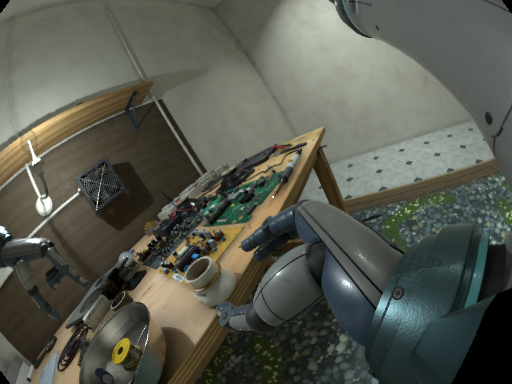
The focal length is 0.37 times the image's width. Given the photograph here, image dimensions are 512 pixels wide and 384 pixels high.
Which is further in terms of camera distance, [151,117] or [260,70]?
[260,70]

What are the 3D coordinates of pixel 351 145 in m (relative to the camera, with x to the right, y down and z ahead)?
(1.081, -0.526, 1.897)

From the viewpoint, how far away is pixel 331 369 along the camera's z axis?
1.498ft

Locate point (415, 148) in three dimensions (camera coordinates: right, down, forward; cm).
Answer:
(154.4, -42.1, 132.4)

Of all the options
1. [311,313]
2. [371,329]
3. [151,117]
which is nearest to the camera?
[371,329]

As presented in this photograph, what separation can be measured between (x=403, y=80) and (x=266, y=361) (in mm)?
2437

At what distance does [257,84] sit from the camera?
1.804m

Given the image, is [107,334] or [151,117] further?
[151,117]

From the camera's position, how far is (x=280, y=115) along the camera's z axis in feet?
6.611

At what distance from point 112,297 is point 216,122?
1.171 m

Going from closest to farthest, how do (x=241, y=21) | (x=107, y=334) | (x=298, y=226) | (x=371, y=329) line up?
(x=371, y=329) < (x=298, y=226) < (x=107, y=334) < (x=241, y=21)

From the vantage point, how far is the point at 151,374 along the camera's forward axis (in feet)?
0.281

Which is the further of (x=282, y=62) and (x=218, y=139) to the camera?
(x=282, y=62)

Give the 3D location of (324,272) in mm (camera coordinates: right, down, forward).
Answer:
(28, 32, 68)

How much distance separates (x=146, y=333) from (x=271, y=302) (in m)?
0.194

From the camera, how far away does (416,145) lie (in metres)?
1.348

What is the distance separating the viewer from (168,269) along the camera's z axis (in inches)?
11.70

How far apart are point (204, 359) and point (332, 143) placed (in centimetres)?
219.8

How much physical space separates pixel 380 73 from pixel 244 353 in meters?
2.449

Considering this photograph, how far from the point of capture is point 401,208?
37.42 inches

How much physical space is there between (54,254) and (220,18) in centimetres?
266.1

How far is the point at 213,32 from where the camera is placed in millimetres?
1438

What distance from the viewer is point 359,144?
1.844m
